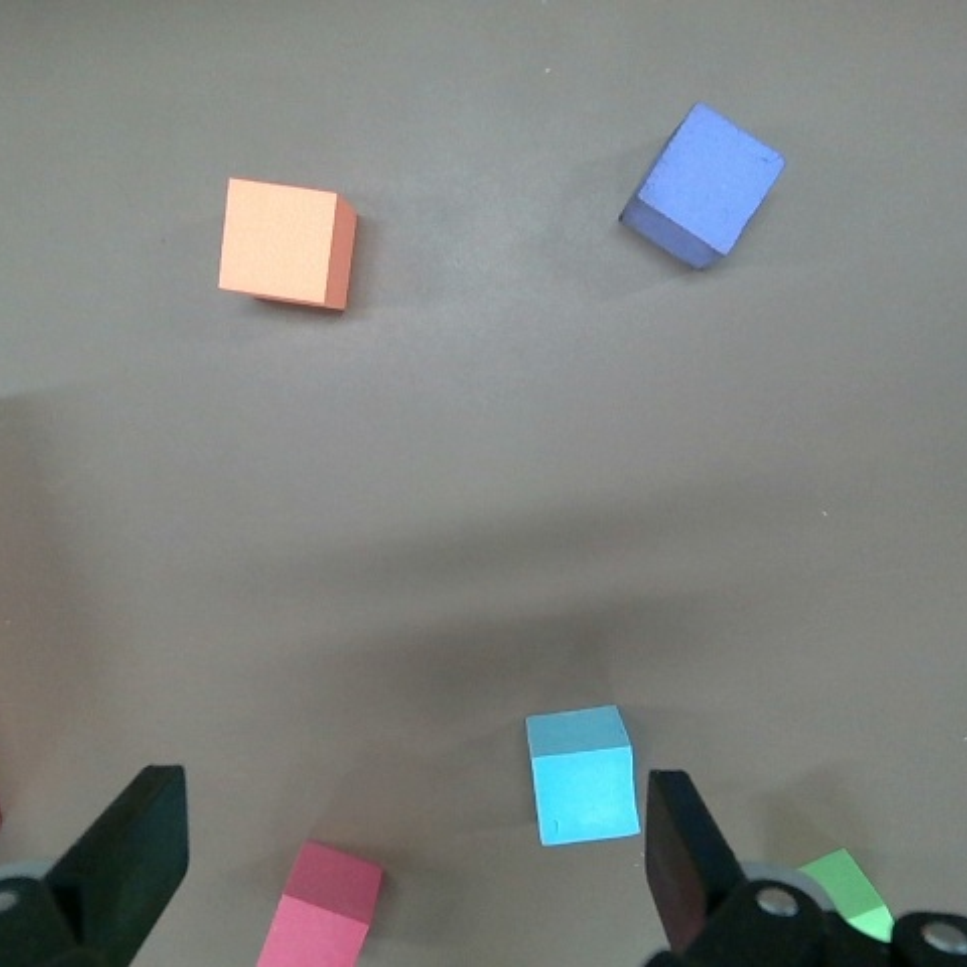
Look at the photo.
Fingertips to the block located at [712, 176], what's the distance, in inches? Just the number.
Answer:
14.6
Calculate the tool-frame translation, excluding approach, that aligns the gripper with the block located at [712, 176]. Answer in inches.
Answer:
right by 5.5; up by 8.2
